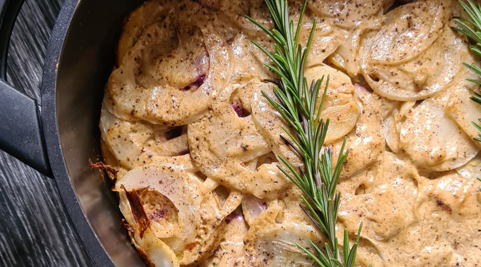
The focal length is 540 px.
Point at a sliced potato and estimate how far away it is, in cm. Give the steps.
Location: (336, 101)
Edge pixels: (324, 65), (346, 134)
Apparent size = sqrt((346 - 324)^2 + (134 - 65)^2) = 72 px
Actual size: about 4.4 cm
Distance from the camera = focal length * actual size / apparent size = 540 * 4.4 / 72 = 33.0 cm
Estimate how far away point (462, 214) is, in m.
0.324
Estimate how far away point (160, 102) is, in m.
0.336
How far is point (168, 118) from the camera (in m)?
0.336
